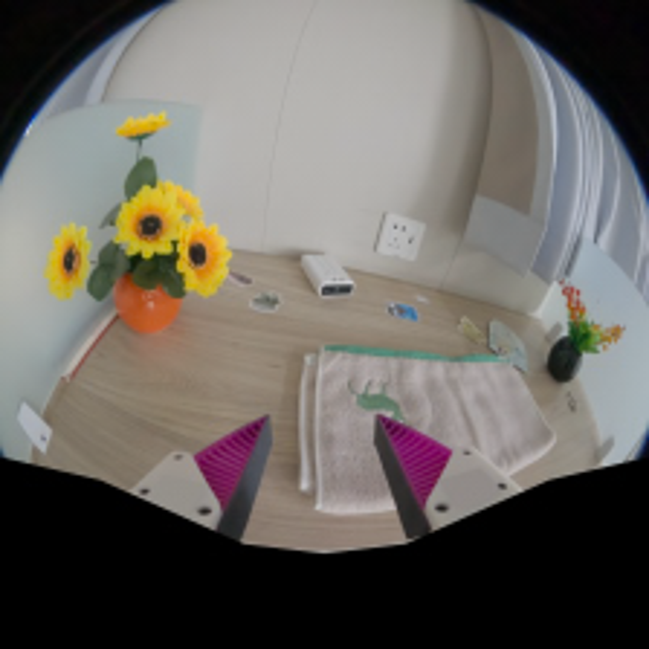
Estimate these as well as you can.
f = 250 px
Range to the surface at [398, 433]? Use cm. A rough figure will do. Tell me briefly. The surface at [398, 433] is at a depth of 13 centimetres.
need distance the surface at [398, 433] to the surface at [302, 195]
Use cm. A rough figure will do. Use a full sentence. The vector from the surface at [398, 433] to the surface at [302, 195] has a length of 44 centimetres.
If I'm looking through this camera, how far away is the surface at [239, 192]? Use cm. A rough figure will do. Use a full sentence. Relative to the camera, the surface at [239, 192] sits at a depth of 43 centimetres.
